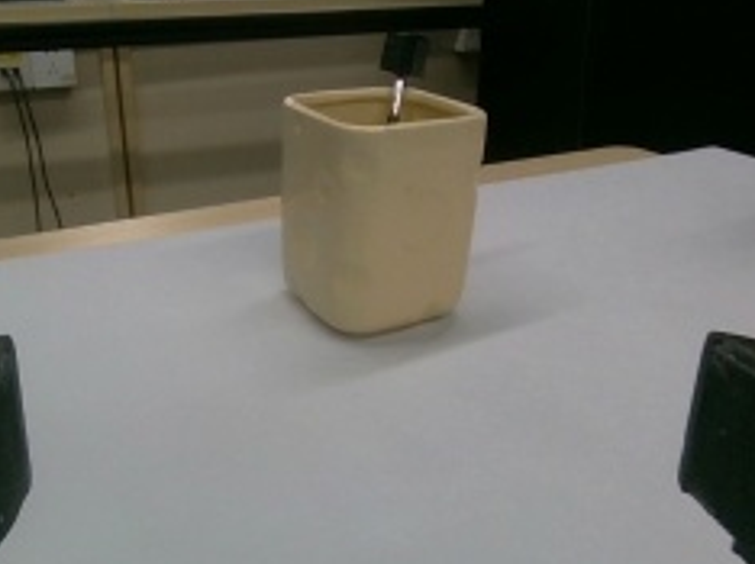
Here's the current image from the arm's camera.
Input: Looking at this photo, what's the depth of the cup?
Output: around 32.2 centimetres
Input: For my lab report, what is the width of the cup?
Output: around 9.7 centimetres
